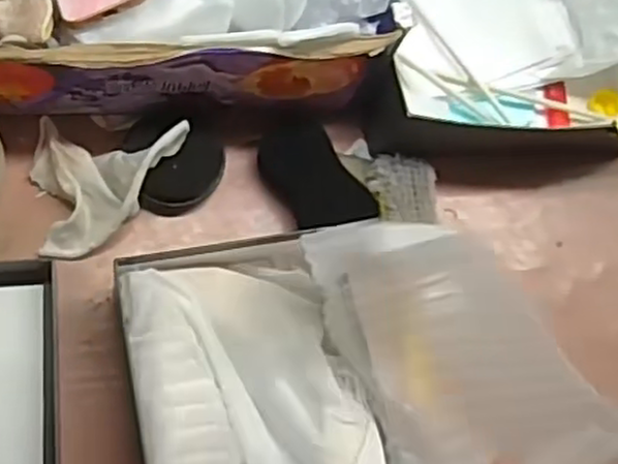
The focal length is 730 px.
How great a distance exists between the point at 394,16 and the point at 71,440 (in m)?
0.43

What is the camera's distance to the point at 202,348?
22.05 inches

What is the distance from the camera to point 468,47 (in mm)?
802

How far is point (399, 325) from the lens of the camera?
2.248 feet

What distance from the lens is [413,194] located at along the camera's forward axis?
0.69 m

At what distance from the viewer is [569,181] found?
790 millimetres

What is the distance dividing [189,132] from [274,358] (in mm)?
202

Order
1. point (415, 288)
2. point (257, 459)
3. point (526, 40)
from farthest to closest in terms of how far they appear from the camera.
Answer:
point (526, 40)
point (415, 288)
point (257, 459)

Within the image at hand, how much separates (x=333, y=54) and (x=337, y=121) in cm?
15.7

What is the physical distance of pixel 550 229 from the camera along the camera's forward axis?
75.6cm

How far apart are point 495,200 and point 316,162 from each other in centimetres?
18.1

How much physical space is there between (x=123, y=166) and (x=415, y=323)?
28.2 centimetres

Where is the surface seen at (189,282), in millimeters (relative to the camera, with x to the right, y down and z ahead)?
(-93, 39, 573)

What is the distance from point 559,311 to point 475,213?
0.351 ft

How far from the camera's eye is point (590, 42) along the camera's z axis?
0.75m

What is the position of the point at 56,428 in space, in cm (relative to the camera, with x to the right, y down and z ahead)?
(-20.8, 16.2, 59.9)

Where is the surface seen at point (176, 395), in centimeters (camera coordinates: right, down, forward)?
(-9.8, 11.7, 54.5)

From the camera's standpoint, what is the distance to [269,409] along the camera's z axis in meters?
0.56

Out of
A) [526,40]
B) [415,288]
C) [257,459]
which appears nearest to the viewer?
[257,459]

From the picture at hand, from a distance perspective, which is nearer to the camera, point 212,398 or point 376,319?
point 212,398

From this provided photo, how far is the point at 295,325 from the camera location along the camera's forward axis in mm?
584
